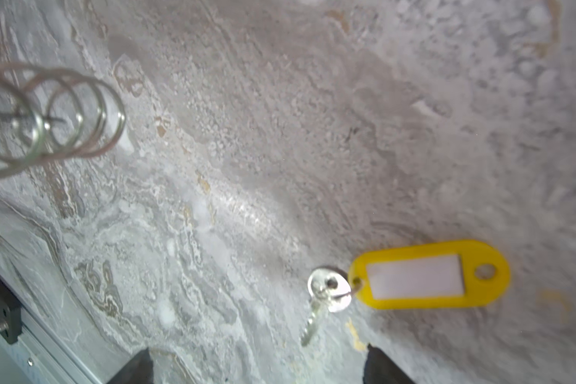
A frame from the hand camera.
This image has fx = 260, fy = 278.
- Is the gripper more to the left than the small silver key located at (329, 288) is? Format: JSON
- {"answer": true}
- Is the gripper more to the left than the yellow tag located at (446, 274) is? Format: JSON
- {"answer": true}
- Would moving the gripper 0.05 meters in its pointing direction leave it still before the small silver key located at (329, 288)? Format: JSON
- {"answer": false}
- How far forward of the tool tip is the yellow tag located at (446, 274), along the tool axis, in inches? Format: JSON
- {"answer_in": 0.3}
